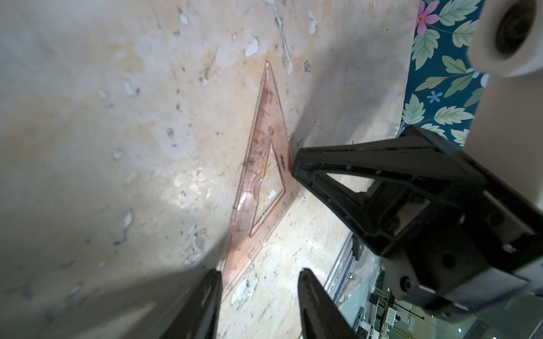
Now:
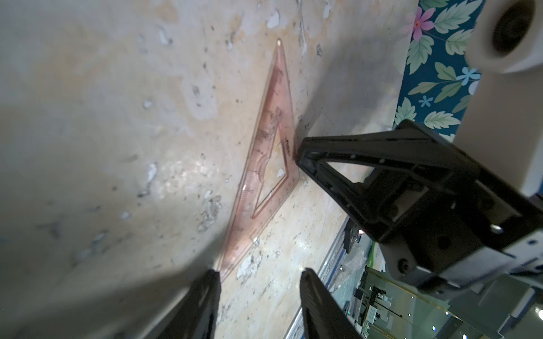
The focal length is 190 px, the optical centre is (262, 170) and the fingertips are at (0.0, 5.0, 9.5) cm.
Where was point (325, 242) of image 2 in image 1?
[331, 253]
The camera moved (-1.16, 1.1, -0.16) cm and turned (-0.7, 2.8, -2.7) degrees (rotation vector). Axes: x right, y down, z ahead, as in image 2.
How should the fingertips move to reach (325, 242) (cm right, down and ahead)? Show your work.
Match in image 1: (331, 253)
Lens distortion: small, but non-square pixels can throw off triangulation
Depth by eye ≈ 24.6 cm
Right of the camera ≈ 8.3 cm
Down from the camera ≈ 8.8 cm
Offset = (right, down, depth) - fingertips = (8.3, 8.8, 24.6) - (0.0, 5.0, 9.5) = (8.3, 3.8, 15.1) cm
Between the fingers? no
